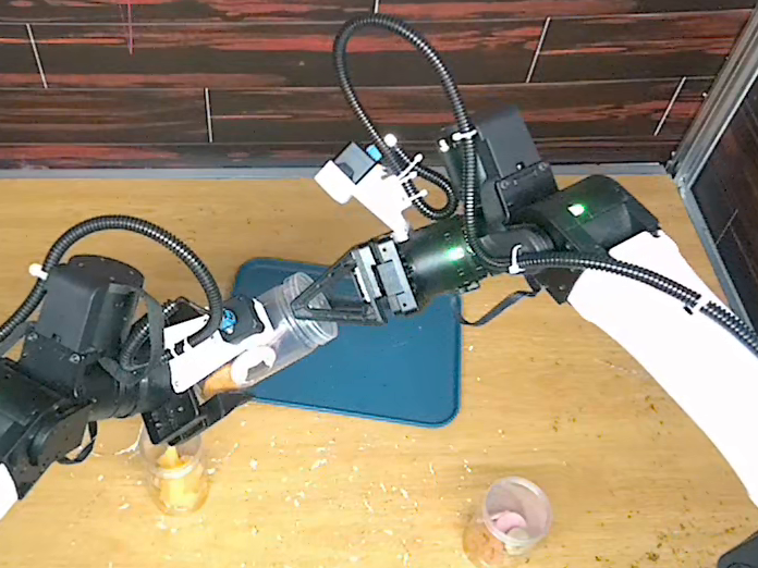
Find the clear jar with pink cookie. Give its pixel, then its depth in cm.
(513, 525), 83.7 cm
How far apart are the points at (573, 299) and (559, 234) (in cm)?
5.0
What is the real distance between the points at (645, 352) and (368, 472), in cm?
46.9
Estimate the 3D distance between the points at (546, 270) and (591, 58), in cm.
66.5
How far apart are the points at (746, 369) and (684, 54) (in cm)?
76.8
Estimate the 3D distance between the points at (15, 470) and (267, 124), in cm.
74.7
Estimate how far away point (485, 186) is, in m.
0.602
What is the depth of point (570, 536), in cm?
87.7
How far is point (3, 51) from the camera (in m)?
1.075
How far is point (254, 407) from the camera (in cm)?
96.9
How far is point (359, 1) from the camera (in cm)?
100.9
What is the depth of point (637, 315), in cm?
50.2
